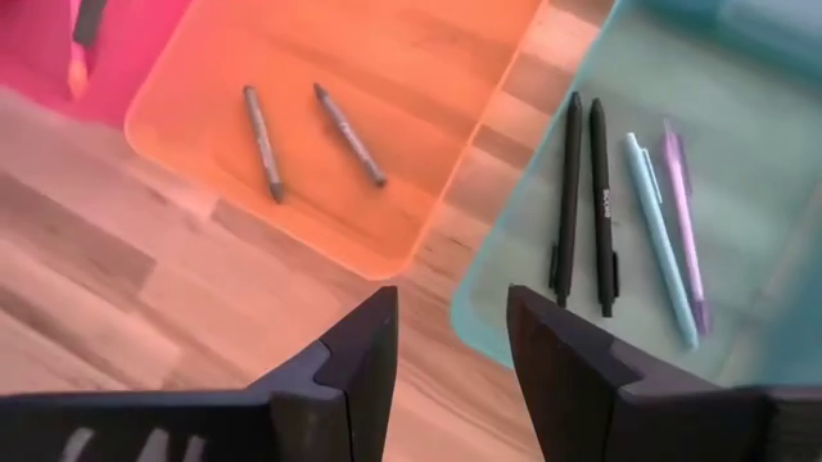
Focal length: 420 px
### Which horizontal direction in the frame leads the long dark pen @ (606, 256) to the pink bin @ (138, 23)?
left

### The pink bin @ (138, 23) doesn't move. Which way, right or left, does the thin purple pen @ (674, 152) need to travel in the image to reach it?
left

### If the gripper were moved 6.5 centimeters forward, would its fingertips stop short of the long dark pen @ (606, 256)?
yep

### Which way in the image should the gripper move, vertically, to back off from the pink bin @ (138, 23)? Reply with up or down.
down

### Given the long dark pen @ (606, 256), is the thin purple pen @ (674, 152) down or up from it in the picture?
up

